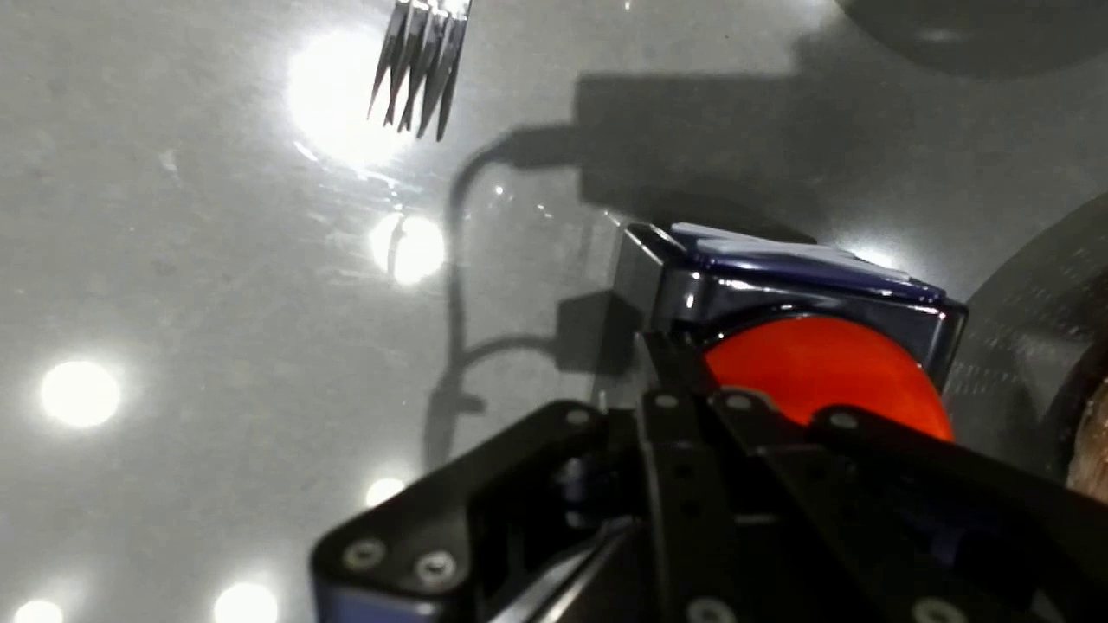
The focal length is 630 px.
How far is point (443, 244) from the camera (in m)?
0.250
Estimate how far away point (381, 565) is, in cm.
8.4
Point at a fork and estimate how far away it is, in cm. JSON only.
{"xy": [421, 65], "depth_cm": 23.2}
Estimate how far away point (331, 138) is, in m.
0.237
